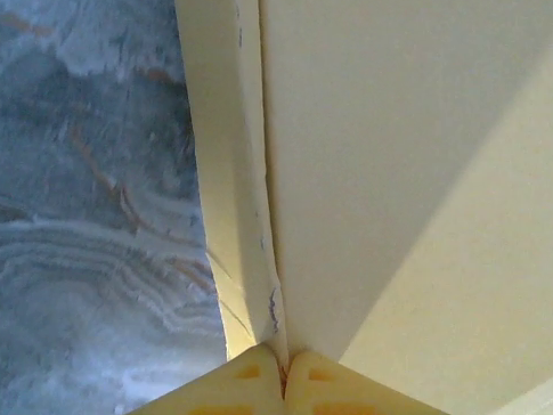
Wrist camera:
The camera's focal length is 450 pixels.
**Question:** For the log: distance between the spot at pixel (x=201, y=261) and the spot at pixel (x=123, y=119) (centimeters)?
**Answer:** The distance from the spot at pixel (x=201, y=261) to the spot at pixel (x=123, y=119) is 4 centimeters.

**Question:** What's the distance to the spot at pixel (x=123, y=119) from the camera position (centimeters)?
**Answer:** The spot at pixel (x=123, y=119) lies at roughly 10 centimeters from the camera.

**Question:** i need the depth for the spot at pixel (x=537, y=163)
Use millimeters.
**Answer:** The estimated depth of the spot at pixel (x=537, y=163) from the camera is 130 millimeters.

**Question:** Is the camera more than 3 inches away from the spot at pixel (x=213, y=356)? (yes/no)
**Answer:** yes

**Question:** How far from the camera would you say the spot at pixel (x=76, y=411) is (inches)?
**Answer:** In camera coordinates, the spot at pixel (x=76, y=411) has a depth of 4 inches.

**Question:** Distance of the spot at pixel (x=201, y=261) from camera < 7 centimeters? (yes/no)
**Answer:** no

